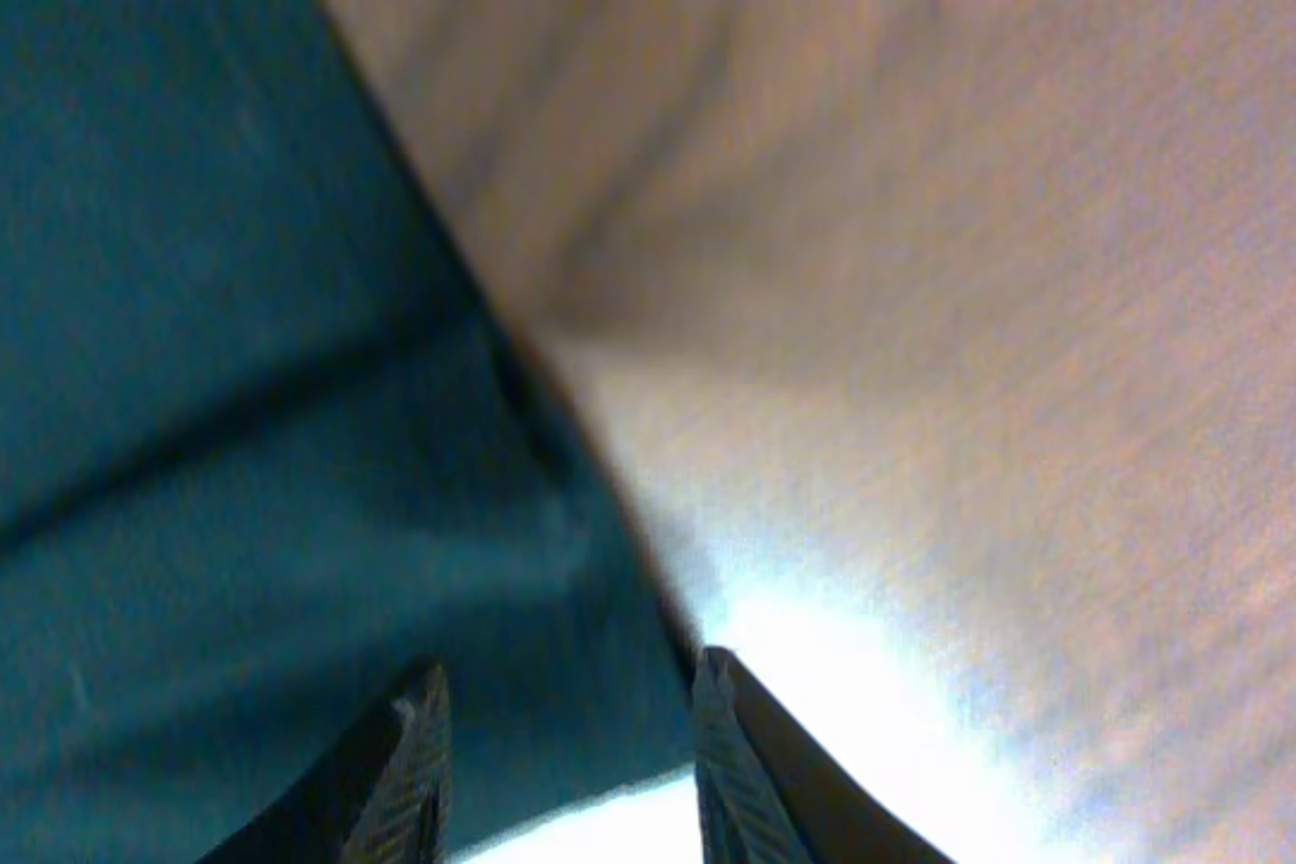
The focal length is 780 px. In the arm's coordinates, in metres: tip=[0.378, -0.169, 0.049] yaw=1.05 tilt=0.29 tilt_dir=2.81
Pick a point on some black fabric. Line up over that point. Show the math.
Black fabric: pixel (202, 483)
Where the gripper would land: (585, 561)
Error right in the picture ≈ -0.074 m
Error up in the picture ≈ 0.015 m
Picture right, in the arm's axes = (cos(yaw), sin(yaw)) = (cos(1.05), sin(1.05)) = (0.498, 0.867)
Picture up, in the arm's axes = (-sin(yaw), cos(yaw)) = (-0.867, 0.498)
Move = error right × picture right + error up × picture up = -0.074 × (0.498, 0.867) + 0.015 × (-0.867, 0.498) = (-0.050, -0.057) m
Goal = tip + move = (0.378, -0.169) + (-0.050, -0.057) = (0.328, -0.226) m
Length of the move = √((-0.050)² + (-0.057)²) = 0.076 m
Lined up already (within 0.02 m)? 0.076 ≥ 0.02, so no
